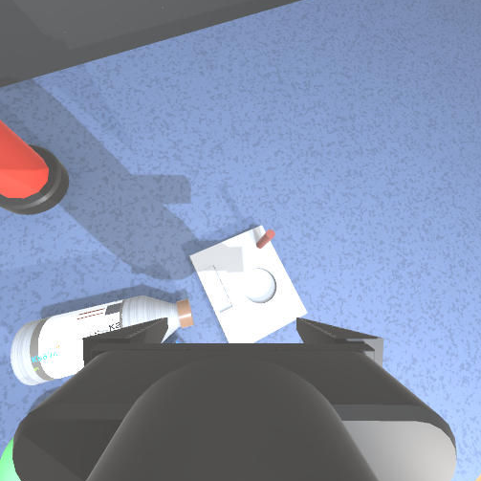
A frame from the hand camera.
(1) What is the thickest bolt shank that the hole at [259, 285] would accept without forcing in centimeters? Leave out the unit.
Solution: 4.6
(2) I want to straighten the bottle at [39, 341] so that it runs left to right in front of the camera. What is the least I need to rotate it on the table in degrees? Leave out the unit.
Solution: 15
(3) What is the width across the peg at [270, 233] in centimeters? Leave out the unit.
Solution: 1.1
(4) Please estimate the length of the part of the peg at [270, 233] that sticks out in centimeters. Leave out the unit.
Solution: 4.7
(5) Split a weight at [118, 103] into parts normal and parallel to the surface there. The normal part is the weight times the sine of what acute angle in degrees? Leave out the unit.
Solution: 90
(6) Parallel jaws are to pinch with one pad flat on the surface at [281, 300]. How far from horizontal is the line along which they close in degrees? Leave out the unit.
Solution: 90
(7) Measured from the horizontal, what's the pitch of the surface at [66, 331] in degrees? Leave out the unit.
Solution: 22
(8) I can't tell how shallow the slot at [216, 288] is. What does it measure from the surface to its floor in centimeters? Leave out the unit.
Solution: 0.3
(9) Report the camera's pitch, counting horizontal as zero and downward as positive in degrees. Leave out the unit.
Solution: 70
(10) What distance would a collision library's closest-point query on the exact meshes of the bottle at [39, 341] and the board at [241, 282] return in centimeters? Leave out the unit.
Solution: 2.4
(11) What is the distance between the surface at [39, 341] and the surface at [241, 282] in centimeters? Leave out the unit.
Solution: 20.9
